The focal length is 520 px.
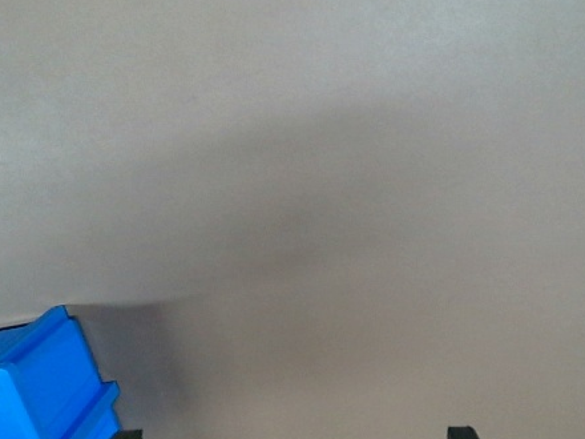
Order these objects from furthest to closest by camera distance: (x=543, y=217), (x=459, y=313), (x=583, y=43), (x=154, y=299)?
(x=154, y=299), (x=459, y=313), (x=543, y=217), (x=583, y=43)

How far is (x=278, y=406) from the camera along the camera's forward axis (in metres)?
0.652

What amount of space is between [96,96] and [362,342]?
40.7cm

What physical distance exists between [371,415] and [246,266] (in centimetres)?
25.1

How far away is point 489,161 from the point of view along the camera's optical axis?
0.534 metres

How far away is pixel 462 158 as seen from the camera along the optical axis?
1.764 feet

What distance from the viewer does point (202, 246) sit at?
0.604 meters

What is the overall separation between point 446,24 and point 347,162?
0.549 ft

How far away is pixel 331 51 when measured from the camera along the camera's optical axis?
0.527 meters

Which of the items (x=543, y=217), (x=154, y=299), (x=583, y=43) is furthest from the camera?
(x=154, y=299)

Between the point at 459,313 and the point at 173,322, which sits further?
the point at 173,322

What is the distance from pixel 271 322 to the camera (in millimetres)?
619

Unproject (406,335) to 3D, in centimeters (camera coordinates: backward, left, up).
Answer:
(-60.1, -13.6, -13.9)

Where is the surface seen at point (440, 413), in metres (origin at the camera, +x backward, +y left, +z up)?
(-0.624, -0.187, -0.244)

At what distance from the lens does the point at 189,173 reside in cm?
58.2

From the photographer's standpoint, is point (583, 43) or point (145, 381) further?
point (145, 381)

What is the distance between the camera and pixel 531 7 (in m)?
0.489

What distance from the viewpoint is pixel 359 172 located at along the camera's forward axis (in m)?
0.556

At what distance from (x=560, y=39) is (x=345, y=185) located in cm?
25.7

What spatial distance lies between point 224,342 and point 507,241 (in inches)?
14.01

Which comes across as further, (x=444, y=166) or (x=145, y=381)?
(x=145, y=381)

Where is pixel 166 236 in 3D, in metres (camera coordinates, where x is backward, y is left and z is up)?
(-0.606, 0.144, -0.020)

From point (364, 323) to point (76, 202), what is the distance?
0.363 m
